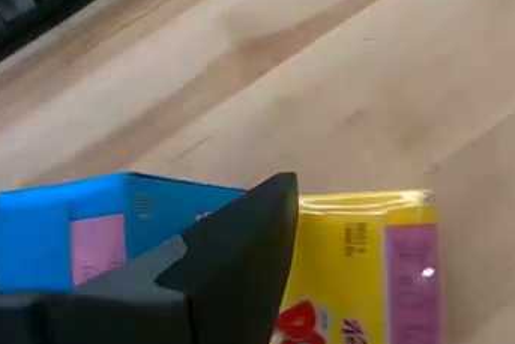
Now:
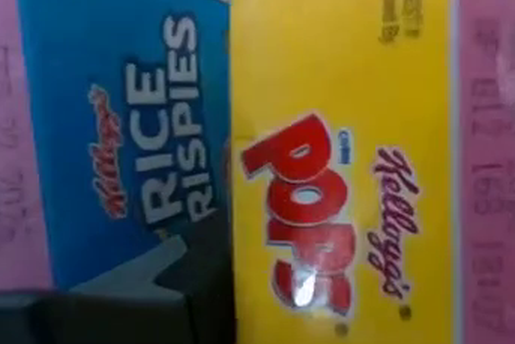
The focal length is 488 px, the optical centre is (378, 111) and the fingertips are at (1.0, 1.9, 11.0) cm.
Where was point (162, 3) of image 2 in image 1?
[195, 204]
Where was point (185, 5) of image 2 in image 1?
[207, 201]
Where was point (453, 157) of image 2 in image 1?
[387, 323]
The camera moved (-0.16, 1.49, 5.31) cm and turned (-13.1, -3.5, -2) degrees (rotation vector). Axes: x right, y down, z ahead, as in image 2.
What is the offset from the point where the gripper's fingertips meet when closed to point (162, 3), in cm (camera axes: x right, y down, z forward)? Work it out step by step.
In image 1: (195, 204)
Lens distortion: small
With the camera's turn undone = (195, 204) rotated by (13.1, 3.5, 2) degrees = (230, 85)
Disparity in y = 85 - 3 = 82 px
Pixels from centre = 85 - 111 = -26 px
Depth = (focal length * move down - pixels from centre * move ahead) / disparity = (488 * 1.49 - (-26) * 5.31) / 82 = (727.12 - (-138.06)) / 82 = 865.18 / 82 = 10.6 cm
Right of the camera = (x - centre x) * depth / focal length = (162 - 378) * 10.6 / 488 = -4.7 cm
Down from the camera = (y - centre y) * depth / focal length = (3 - 111) * 10.6 / 488 = -2.3 cm
Offset = (right, down, depth) - fingertips = (-4.7, -2.3, 10.6) - (1.0, 1.9, 11.0) = (-5.7, -4.2, -0.4) cm
Between the fingers? no
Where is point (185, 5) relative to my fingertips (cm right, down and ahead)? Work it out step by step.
In image 1: (207, 201)
Lens distortion: small
With the camera's turn undone = (207, 201) rotated by (13.1, 3.5, 2) degrees = (241, 82)
Disparity in y = 82 - 5 = 77 px
Pixels from centre = 82 - 111 = -29 px
Depth = (focal length * move down - pixels from centre * move ahead) / disparity = (488 * 1.49 - (-29) * 5.31) / 77 = (727.12 - (-153.99)) / 77 = 881.11 / 77 = 11.4 cm
Right of the camera = (x - centre x) * depth / focal length = (185 - 378) * 11.4 / 488 = -4.5 cm
Down from the camera = (y - centre y) * depth / focal length = (5 - 111) * 11.4 / 488 = -2.5 cm
Offset = (right, down, depth) - fingertips = (-4.5, -2.5, 11.4) - (1.0, 1.9, 11.0) = (-5.5, -4.4, 0.4) cm
Between the fingers? no
